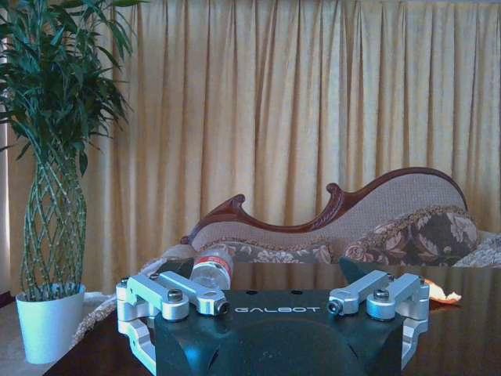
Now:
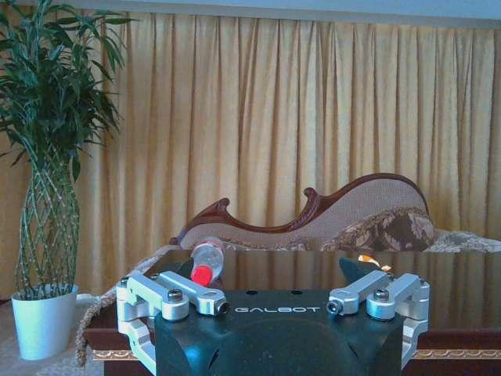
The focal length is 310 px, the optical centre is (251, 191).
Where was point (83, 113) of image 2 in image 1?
[88, 103]
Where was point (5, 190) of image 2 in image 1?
[15, 185]
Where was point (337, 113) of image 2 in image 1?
[363, 101]
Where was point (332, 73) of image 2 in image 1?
[357, 57]
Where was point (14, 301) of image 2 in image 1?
[18, 302]
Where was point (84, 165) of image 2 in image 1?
[92, 159]
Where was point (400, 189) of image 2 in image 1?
[436, 185]
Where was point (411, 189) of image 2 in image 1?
[448, 185]
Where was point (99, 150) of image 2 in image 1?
[110, 143]
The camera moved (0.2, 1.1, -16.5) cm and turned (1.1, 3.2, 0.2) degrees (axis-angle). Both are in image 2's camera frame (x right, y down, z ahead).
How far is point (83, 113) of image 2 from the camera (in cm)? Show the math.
Match in image 1: (88, 103)
Lens distortion: small
Without the rotation = (88, 103) rotated by (-1.1, -3.2, -0.2) degrees = (66, 107)
Disparity in x = 66 - 83 = -17 px
Pixels from centre = 66 - 251 = -185 px
Depth = (focal length * move right - pixels from centre * move ahead) / disparity = (310 * 0.2 - (-185) * (-16.5)) / (-17) = (62 - 3052.5) / (-17) = -2990.5 / (-17) = 175.9 cm
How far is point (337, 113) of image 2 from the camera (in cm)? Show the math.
Match in image 1: (363, 101)
Lens distortion: small
Without the rotation = (363, 101) rotated by (-1.1, -3.2, -0.2) degrees = (343, 109)
Disparity in x = 343 - 337 = 6 px, too small to triangulate
Depth by eye: about 258.2 cm
